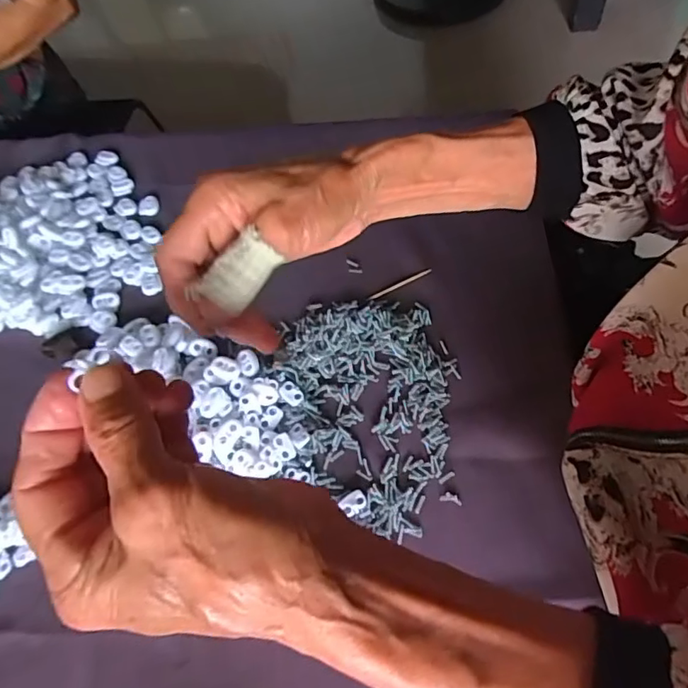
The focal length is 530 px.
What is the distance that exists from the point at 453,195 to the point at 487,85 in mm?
1698

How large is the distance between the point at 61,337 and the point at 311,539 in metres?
0.36

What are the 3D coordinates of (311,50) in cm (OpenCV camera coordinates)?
(-12.7, -116.3, 200.0)

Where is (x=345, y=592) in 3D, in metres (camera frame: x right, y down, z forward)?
(0.002, 0.080, 0.184)

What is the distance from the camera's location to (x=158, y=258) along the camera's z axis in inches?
9.95

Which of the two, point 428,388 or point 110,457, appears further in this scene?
point 428,388

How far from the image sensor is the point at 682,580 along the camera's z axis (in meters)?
0.27

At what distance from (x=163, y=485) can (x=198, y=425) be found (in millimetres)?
233

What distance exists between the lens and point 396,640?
187 millimetres

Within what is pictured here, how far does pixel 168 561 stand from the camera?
0.17 metres

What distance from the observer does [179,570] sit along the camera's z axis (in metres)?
0.17

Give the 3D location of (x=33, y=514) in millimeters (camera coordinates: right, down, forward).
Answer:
(-99, 54, 191)

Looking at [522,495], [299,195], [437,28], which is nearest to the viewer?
[299,195]

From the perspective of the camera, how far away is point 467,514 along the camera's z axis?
35.6cm

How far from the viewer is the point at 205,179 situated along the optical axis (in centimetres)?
24.3

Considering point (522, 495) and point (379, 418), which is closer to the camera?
point (522, 495)

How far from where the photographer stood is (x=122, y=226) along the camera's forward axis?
0.52 m

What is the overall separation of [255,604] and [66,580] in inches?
2.35

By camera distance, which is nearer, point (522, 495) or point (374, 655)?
point (374, 655)

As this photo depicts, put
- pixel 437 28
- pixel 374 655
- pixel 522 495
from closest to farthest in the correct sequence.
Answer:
1. pixel 374 655
2. pixel 522 495
3. pixel 437 28

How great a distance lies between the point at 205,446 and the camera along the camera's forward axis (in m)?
0.40

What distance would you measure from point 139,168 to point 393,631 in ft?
1.70

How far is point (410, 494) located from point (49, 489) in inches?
9.06
